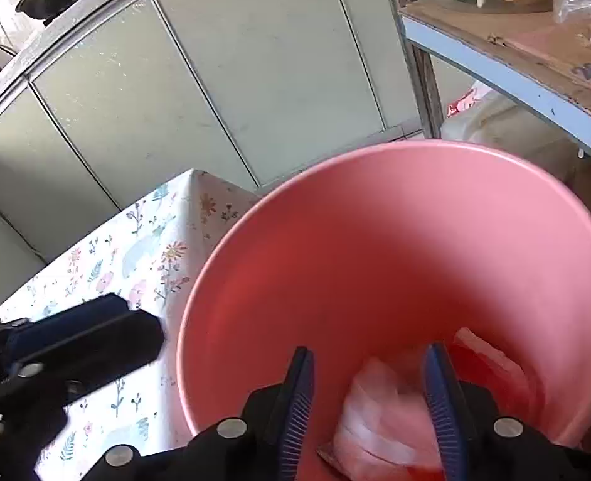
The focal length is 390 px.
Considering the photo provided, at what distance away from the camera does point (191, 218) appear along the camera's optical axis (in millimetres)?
300

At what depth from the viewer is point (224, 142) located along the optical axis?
100.0 centimetres

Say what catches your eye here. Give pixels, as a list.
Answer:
- crumpled plastic wrapper (386, 432)

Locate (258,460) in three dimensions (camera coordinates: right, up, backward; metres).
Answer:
(-0.010, -0.048, -0.075)

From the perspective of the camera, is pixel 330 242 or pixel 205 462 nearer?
pixel 205 462

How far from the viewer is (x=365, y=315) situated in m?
0.300

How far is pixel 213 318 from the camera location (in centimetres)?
22.2

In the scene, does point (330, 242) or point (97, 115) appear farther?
point (97, 115)

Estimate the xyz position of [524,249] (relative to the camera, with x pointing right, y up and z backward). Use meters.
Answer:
(0.139, -0.005, -0.207)

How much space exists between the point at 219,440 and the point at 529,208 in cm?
19.5

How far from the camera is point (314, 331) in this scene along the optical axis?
0.925ft

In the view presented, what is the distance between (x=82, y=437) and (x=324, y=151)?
96.6 cm

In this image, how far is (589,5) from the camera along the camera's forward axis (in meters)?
0.156

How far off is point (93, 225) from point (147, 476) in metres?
1.178

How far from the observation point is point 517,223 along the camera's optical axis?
202 mm

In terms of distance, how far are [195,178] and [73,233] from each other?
97.1 cm

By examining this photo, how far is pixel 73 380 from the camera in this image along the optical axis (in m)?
0.094

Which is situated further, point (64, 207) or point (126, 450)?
point (64, 207)
